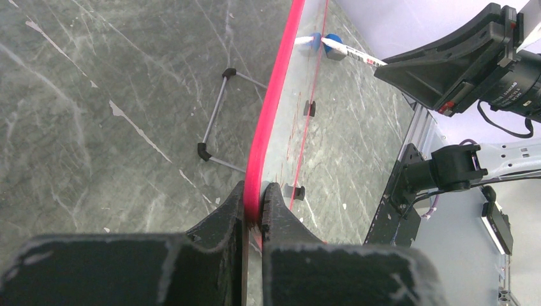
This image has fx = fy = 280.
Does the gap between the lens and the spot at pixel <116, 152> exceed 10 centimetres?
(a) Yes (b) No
(a) Yes

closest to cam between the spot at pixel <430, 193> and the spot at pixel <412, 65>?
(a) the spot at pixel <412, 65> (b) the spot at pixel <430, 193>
(a) the spot at pixel <412, 65>

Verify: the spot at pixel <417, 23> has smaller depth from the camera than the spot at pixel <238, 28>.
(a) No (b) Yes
(a) No

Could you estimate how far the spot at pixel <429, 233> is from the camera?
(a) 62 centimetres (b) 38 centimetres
(a) 62 centimetres

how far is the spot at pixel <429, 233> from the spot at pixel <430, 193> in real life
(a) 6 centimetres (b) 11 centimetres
(b) 11 centimetres

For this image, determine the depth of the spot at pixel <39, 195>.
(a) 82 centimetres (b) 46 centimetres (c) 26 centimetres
(c) 26 centimetres

